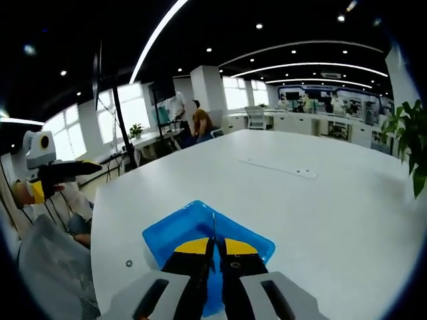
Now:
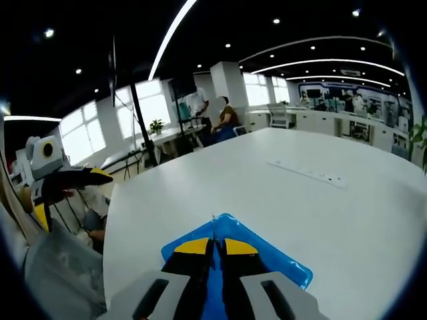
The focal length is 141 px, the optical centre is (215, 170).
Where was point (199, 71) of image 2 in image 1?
[179, 75]
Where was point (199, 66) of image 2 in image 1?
[179, 70]
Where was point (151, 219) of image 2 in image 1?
[135, 215]
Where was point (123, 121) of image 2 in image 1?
[103, 126]
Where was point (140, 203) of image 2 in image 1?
[123, 202]
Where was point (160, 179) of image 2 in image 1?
[141, 179]
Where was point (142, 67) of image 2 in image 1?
[124, 70]
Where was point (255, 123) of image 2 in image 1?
[233, 125]
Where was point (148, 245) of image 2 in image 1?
[133, 238]
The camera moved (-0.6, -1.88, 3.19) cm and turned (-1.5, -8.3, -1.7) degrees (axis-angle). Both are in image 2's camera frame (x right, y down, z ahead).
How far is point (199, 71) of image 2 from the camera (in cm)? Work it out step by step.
Match in image 1: (179, 75)
Lens distortion: too large to triangulate
Estimated depth ≈ 383.4 cm
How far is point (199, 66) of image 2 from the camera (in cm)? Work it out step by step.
Match in image 1: (179, 70)
Lens distortion: too large to triangulate
Estimated depth ≈ 344.9 cm
